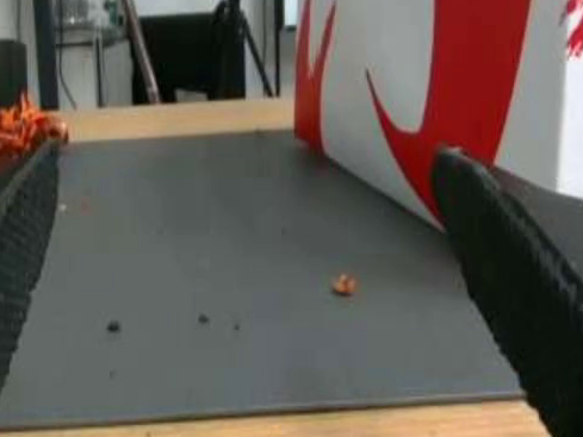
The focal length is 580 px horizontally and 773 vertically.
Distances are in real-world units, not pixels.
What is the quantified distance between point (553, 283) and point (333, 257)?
155mm

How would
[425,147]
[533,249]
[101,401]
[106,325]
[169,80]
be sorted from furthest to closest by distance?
[169,80], [425,147], [106,325], [101,401], [533,249]

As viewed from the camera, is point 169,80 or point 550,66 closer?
point 550,66

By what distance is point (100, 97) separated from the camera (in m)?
1.860

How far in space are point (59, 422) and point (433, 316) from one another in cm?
12.3

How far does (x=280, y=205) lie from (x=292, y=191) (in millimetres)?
28

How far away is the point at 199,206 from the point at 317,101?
12.1 centimetres

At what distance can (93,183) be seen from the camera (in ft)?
1.260

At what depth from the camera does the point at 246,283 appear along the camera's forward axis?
230mm

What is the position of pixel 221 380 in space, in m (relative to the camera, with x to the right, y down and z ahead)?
(-0.021, 0.035, 0.168)

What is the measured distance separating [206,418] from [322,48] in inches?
10.61

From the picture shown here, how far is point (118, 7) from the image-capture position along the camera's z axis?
8.066 feet

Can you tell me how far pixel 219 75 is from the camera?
239.5 cm

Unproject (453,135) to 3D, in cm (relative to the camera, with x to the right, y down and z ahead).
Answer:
(6.9, -2.8, 26.4)

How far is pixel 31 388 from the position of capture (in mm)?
161

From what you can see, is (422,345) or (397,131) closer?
(422,345)

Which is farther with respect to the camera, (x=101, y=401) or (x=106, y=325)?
(x=106, y=325)

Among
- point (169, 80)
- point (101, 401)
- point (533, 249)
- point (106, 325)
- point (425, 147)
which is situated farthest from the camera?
point (169, 80)

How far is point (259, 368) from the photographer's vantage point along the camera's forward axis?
17.4 cm

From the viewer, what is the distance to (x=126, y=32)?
2.404 meters

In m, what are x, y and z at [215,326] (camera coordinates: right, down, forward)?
(-0.027, 0.028, 0.199)

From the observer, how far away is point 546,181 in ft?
0.711

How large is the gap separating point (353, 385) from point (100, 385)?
2.82 inches
